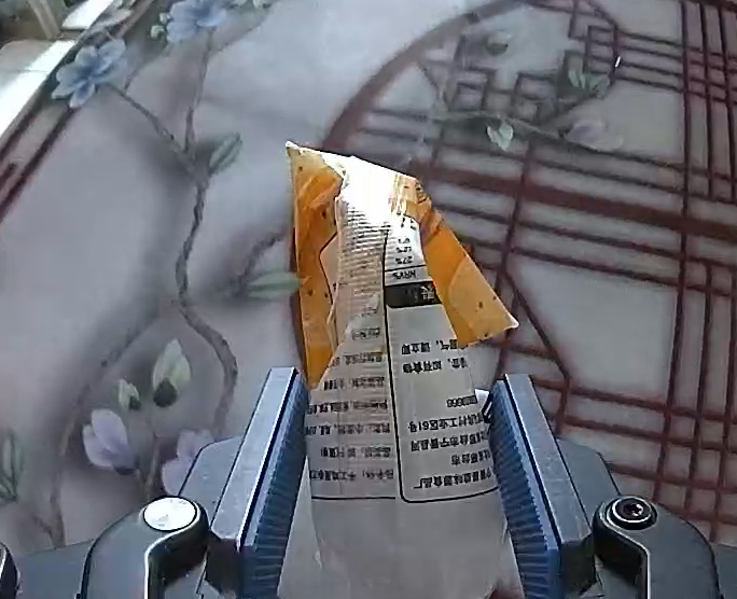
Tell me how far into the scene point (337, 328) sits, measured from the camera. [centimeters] About 11.9 centimeters.
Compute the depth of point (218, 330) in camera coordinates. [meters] About 0.313 meters.
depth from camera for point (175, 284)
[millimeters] About 329 millimeters.
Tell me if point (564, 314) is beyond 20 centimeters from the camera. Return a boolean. True
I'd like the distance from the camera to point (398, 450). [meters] About 0.111 meters.
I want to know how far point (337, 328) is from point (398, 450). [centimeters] About 2.5 centimeters.
